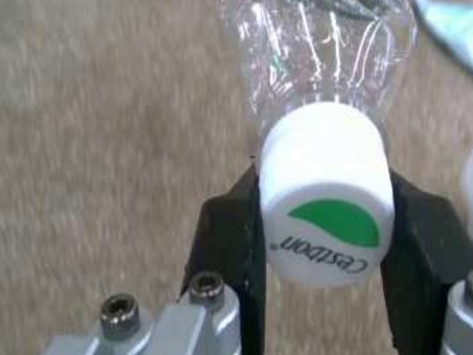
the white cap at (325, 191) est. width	31 millimetres
